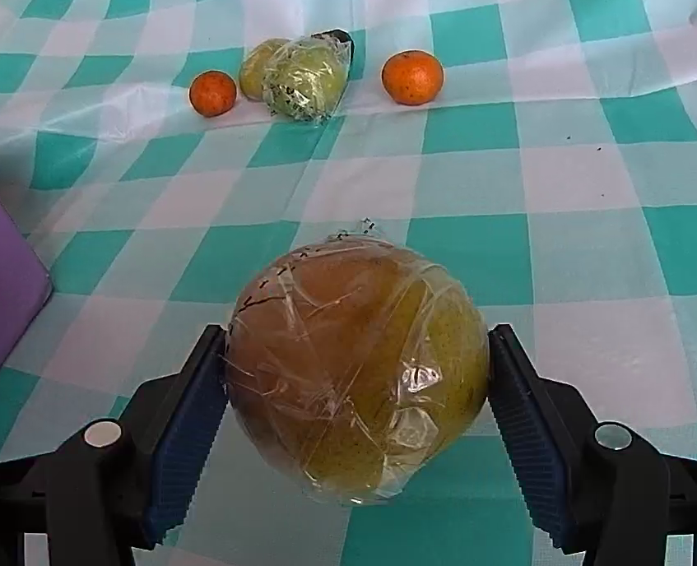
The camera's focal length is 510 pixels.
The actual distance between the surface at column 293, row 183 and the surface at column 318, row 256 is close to 18.7 centimetres.
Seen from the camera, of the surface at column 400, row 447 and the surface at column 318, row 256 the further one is the surface at column 318, row 256.
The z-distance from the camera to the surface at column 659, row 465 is 6.6 centimetres.
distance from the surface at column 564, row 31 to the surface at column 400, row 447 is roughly 33.6 centimetres
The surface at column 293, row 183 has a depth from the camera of 29.2 centimetres.
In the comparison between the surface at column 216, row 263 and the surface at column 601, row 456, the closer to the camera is the surface at column 601, row 456.
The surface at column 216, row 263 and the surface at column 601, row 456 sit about 21.8 centimetres from each other.
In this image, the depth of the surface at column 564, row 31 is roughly 31.2 centimetres.
